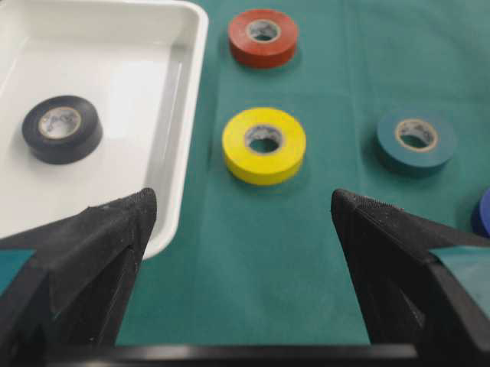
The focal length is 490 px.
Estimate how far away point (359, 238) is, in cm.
13.8
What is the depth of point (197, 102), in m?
0.488
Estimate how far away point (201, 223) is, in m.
0.411
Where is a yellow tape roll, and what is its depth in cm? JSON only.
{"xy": [256, 124], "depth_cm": 44.6}
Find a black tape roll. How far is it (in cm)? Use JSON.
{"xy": [62, 129], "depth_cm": 45.3}
